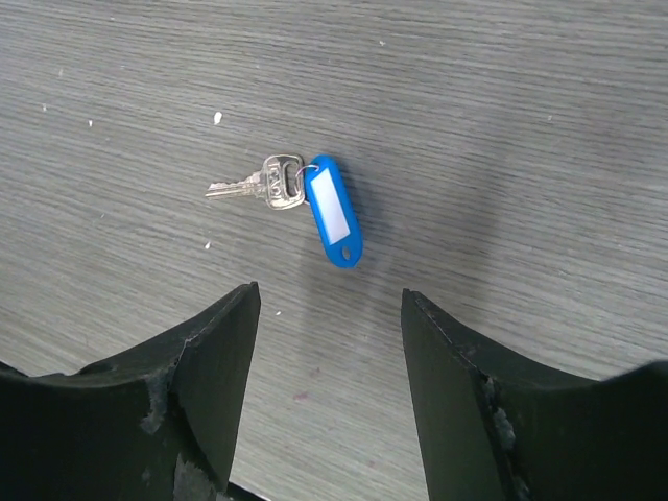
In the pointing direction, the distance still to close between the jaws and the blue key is 0.031 m.
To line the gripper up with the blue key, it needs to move 0.003 m right.
